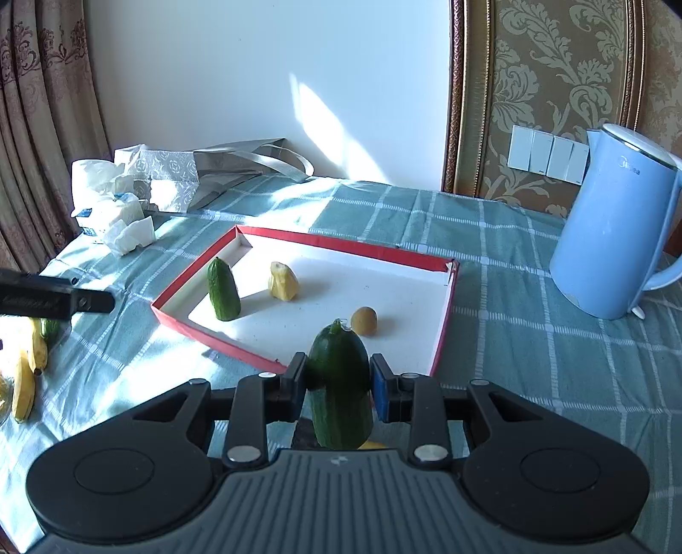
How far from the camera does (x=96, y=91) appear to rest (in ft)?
2.703

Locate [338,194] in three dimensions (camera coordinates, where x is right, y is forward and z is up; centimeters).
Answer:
(0.2, 56.6, 16.1)

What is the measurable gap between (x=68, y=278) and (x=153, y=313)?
0.281 m

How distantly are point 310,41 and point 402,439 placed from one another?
2.549 ft

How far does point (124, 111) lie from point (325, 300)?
3.708 ft

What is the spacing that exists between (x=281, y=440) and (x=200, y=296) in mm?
222

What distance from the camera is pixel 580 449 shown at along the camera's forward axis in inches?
1.85

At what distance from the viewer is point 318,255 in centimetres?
42.3

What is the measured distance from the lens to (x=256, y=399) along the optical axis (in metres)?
0.080

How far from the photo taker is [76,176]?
0.464m

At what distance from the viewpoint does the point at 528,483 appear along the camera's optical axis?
1.67 inches

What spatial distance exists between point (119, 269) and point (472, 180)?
68.7 cm

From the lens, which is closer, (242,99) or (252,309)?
(252,309)

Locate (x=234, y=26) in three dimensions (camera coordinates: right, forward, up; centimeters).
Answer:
(-26.5, 59.0, 66.2)

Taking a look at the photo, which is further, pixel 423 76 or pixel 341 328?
pixel 423 76

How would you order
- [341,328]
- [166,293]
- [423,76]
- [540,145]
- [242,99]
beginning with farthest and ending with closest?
[242,99] → [423,76] → [540,145] → [166,293] → [341,328]

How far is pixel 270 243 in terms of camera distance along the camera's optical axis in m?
0.449

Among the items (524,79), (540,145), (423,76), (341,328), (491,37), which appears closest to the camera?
(341,328)

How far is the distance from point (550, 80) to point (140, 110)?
1.194 metres

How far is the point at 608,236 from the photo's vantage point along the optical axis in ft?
0.900

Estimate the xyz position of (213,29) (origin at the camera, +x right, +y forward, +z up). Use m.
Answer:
(-0.333, 0.605, 0.682)

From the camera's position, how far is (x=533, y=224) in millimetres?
470

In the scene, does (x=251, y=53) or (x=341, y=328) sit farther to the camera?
(x=251, y=53)
